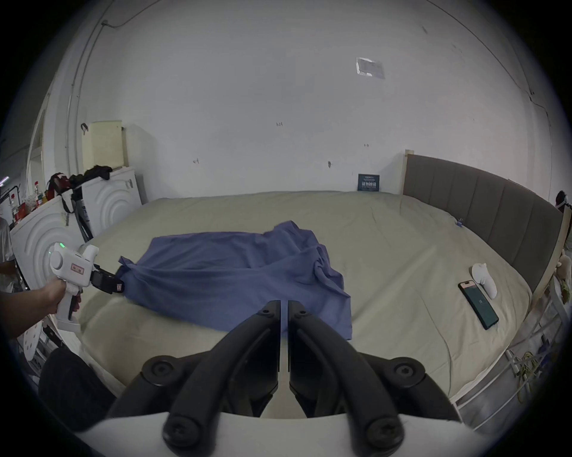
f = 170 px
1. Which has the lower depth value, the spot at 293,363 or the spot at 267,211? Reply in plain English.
Of the spot at 293,363 and the spot at 267,211, the camera is closer to the spot at 293,363.
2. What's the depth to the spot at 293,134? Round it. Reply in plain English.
Looking through the camera, the spot at 293,134 is about 1.01 m away.
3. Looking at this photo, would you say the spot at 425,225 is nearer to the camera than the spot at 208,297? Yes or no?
no
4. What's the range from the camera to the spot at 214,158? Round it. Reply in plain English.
The distance between the lens and the spot at 214,158 is 1.08 m.
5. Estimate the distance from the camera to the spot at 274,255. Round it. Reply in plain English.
The estimated depth of the spot at 274,255 from the camera is 0.40 m.
